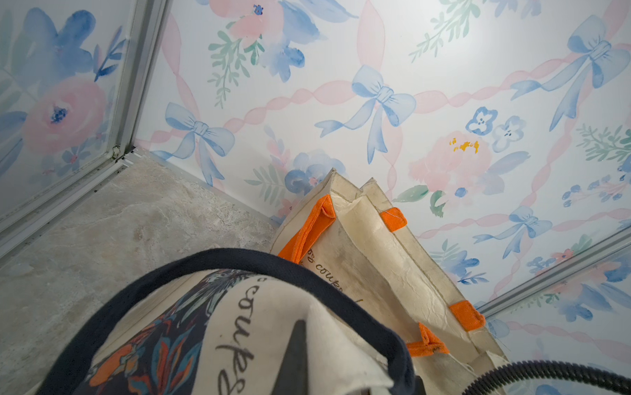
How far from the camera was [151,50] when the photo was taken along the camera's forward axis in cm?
38.8

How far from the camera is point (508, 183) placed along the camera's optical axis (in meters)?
0.604

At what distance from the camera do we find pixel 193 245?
0.410 m

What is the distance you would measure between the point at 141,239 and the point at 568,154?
910mm

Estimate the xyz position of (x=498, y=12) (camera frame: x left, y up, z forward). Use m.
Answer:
(-0.317, 0.300, 0.416)

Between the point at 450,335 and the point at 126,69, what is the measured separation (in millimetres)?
648

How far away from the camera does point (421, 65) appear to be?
0.451 meters

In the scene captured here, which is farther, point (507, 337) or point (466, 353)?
point (507, 337)

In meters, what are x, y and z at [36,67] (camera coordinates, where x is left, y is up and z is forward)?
(0.316, 0.138, 0.255)

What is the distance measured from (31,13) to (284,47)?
31.0 centimetres

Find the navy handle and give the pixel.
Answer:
[232,257]

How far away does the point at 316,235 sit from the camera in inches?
12.25

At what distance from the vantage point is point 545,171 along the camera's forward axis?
23.22 inches

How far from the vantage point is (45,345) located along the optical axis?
23.3 cm

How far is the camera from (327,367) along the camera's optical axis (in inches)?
2.73

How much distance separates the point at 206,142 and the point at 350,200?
34.0 cm

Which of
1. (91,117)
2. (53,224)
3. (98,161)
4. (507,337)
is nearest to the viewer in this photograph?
(53,224)

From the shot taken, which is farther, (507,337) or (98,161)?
(507,337)
